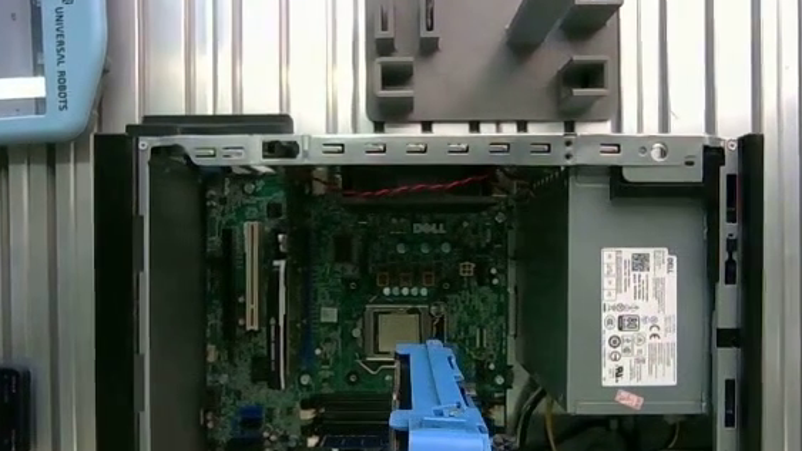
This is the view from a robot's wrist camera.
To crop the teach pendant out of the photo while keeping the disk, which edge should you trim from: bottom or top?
top
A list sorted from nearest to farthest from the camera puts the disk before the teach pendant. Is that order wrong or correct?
correct
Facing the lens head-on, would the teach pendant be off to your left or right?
right
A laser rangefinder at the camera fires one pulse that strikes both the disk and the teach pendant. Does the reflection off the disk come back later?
no
